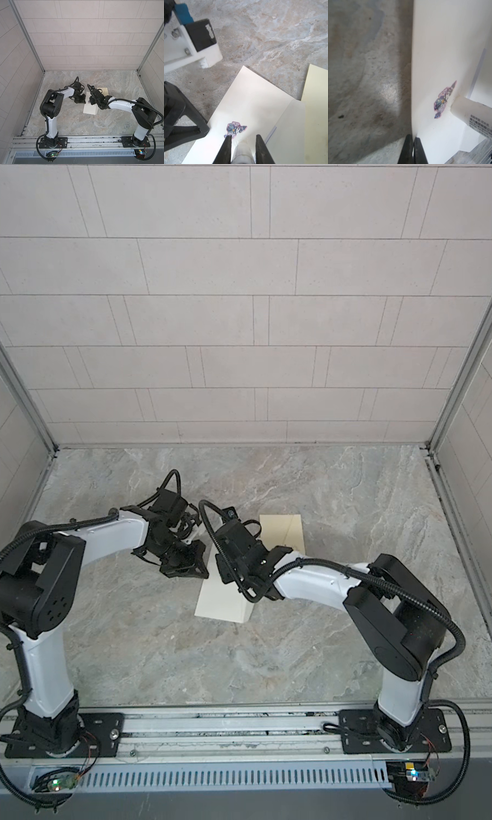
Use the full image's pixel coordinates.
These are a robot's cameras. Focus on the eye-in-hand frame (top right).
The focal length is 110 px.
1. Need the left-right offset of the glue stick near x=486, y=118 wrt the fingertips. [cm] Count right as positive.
6.9
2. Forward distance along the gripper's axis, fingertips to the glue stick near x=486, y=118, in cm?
0.8
